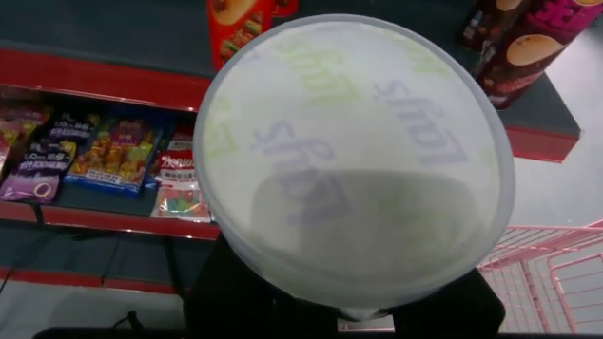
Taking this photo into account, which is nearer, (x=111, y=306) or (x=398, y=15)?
(x=398, y=15)

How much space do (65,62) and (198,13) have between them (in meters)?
0.18

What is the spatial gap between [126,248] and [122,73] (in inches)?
32.25

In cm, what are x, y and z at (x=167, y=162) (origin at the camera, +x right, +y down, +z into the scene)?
(-30.4, -1.5, 71.2)

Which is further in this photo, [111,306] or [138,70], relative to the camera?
[111,306]

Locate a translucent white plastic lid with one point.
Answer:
(353, 160)

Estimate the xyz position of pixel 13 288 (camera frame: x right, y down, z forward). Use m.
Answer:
(-0.892, 0.368, 0.968)

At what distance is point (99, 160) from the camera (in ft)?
2.27

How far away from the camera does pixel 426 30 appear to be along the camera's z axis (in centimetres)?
50.4

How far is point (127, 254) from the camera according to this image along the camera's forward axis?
0.99m

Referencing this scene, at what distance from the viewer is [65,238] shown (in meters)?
0.98

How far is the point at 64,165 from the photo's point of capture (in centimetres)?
69.3

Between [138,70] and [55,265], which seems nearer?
[138,70]

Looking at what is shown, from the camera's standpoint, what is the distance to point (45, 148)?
28.03 inches

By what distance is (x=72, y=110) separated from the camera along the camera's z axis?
0.78 metres

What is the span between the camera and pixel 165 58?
0.37 m

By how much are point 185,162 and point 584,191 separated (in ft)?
6.51

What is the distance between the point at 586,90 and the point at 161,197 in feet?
9.03
